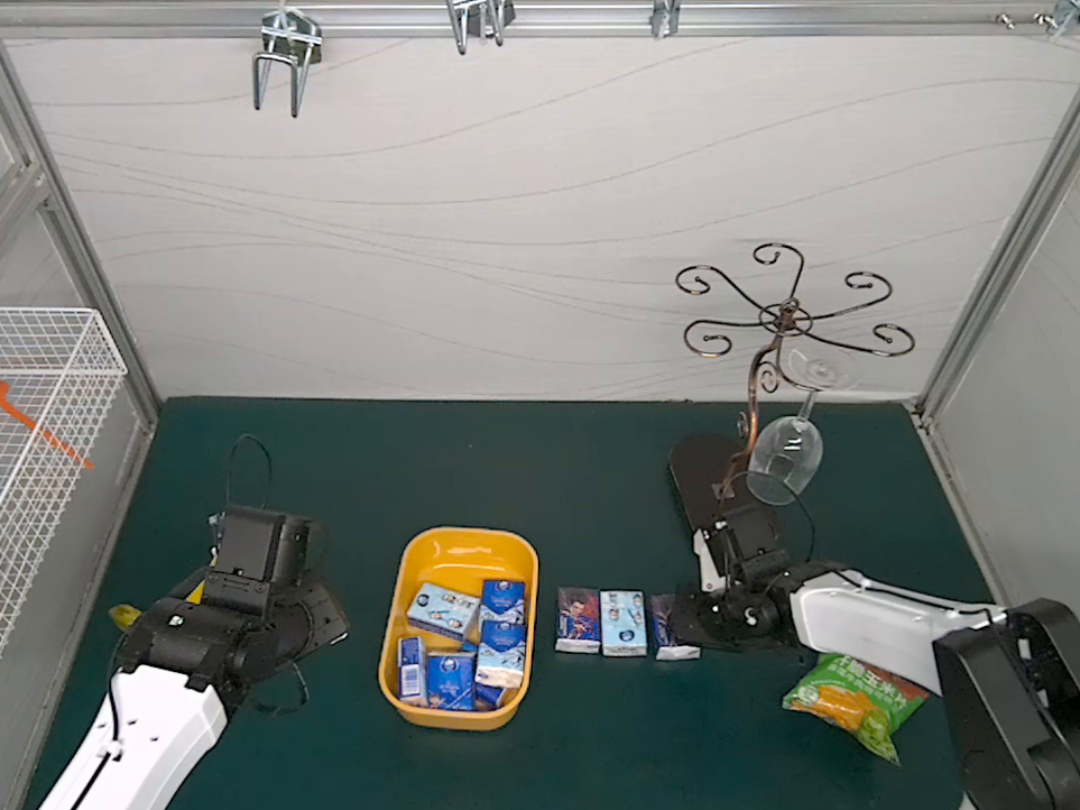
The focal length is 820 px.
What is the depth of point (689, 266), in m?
0.92
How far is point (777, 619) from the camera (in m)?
0.72
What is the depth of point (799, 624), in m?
0.69
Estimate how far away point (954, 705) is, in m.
0.52
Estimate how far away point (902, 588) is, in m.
0.64
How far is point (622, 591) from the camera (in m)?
1.00
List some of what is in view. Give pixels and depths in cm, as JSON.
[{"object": "black metal glass stand", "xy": [711, 485], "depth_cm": 111.9}, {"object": "blue Tempo tissue pack", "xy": [449, 678], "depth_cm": 90.1}, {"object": "clear wine glass", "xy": [784, 461], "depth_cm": 90.3}]
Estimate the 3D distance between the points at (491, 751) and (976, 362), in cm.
87.6
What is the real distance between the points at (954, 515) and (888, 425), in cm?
18.2
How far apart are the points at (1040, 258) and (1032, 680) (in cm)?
71.0
